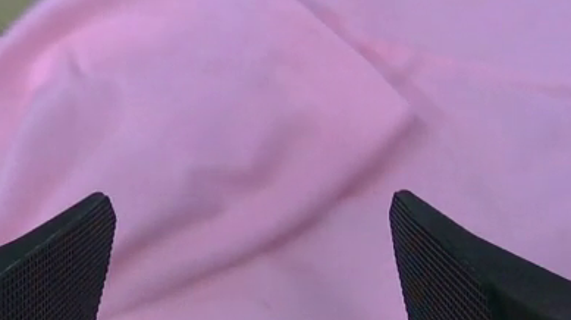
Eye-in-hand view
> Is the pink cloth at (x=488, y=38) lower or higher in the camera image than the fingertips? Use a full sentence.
In the camera image, the pink cloth at (x=488, y=38) appears higher than the fingertips.
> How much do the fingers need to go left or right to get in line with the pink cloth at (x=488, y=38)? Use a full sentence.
The off-center distance of the pink cloth from the gripper centerline is 0.114 metres right.
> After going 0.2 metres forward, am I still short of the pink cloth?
No.
